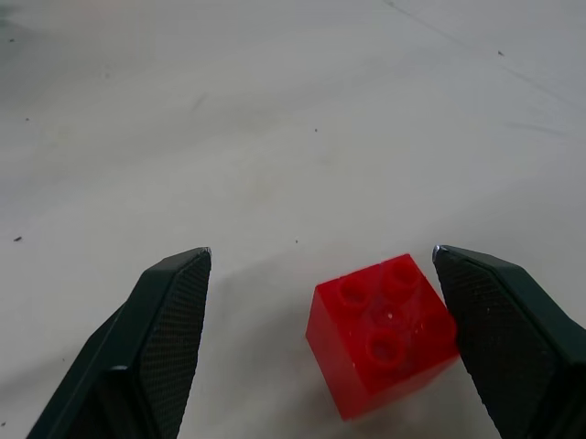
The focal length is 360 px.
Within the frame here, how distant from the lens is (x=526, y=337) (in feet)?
0.212

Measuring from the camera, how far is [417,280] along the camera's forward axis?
9.6cm

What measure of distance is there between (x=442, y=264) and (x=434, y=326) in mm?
16

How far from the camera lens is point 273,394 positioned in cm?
10.8

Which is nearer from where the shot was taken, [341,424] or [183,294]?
[183,294]

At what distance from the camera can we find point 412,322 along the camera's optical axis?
9.4cm

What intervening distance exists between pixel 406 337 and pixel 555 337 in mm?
36

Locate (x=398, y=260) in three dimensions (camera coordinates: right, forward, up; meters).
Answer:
(0.031, 0.101, -0.011)

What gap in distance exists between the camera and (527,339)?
0.064 metres

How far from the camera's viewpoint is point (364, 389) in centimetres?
8.5

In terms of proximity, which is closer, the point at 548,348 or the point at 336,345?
the point at 548,348

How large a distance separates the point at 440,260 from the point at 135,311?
76 mm

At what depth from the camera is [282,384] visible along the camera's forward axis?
0.110 m

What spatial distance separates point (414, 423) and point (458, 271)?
52 millimetres

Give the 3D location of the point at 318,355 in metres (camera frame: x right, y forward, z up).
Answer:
(0.009, 0.112, -0.042)

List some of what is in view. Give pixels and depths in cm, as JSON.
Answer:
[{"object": "red cube", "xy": [383, 333], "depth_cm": 9.0}]

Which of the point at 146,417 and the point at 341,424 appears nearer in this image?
the point at 146,417

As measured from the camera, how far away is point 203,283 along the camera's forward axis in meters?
0.094
